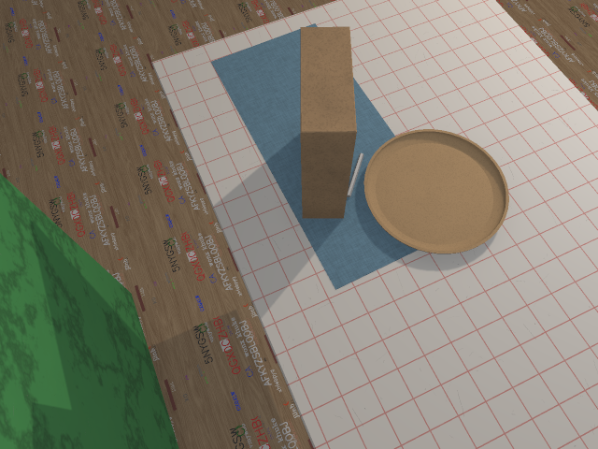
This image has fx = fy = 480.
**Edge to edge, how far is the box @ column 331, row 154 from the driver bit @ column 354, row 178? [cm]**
0.5

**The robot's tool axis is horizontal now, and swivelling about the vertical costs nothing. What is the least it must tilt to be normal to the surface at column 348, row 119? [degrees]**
90

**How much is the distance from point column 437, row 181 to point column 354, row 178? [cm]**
12.3

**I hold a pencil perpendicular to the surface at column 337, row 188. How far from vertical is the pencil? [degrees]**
90

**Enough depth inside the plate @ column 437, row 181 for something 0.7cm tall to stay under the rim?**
Yes.

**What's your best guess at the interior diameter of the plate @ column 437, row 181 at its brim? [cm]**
19.9

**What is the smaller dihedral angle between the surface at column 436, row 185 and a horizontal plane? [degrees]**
0

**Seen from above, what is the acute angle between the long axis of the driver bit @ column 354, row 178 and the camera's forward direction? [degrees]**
20

